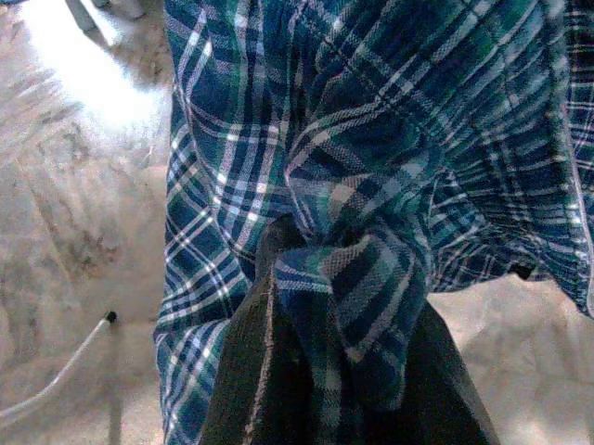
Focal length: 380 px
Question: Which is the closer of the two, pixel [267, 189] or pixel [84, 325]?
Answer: Pixel [267, 189].

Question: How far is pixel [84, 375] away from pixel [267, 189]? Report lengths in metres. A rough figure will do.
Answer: ~0.92 m.

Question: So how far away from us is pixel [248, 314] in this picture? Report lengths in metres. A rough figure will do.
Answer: ~0.06 m.

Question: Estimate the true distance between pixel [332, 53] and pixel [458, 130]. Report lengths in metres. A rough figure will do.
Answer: ~0.03 m.

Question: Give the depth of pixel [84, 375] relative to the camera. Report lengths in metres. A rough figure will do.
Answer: ~0.82 m.

